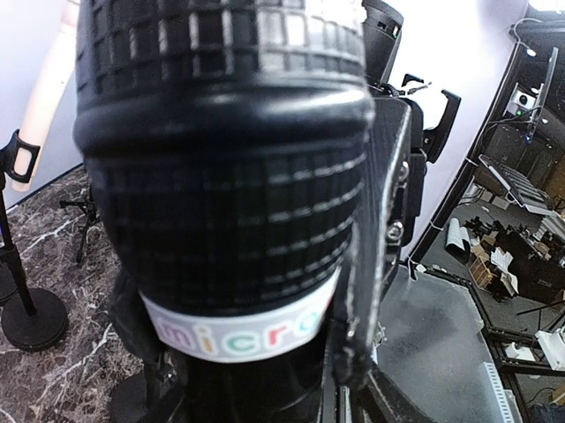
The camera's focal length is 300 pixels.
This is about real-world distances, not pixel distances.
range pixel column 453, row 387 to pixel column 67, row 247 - 82.3 centimeters
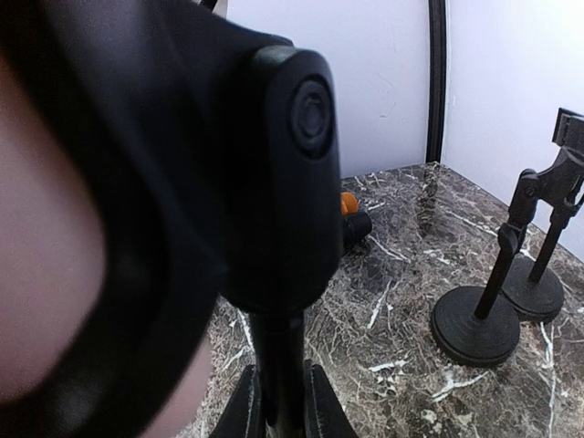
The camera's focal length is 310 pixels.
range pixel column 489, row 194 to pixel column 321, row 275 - 63.0 centimeters
